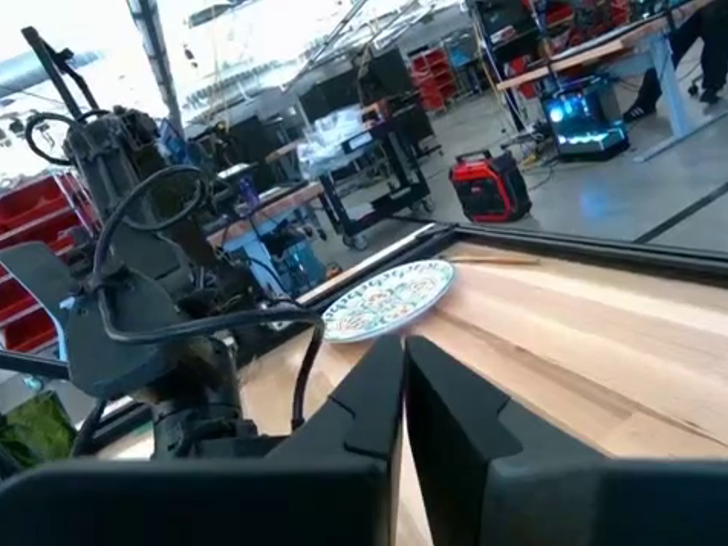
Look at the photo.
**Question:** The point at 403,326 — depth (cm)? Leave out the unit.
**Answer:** 60.1

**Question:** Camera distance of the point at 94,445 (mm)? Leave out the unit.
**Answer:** 697

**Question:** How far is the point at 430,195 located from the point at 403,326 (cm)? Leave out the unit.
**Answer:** 332.6

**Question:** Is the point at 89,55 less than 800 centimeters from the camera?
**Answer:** Yes

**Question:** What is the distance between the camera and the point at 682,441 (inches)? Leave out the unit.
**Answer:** 11.5

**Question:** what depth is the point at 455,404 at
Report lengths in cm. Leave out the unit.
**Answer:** 7.2

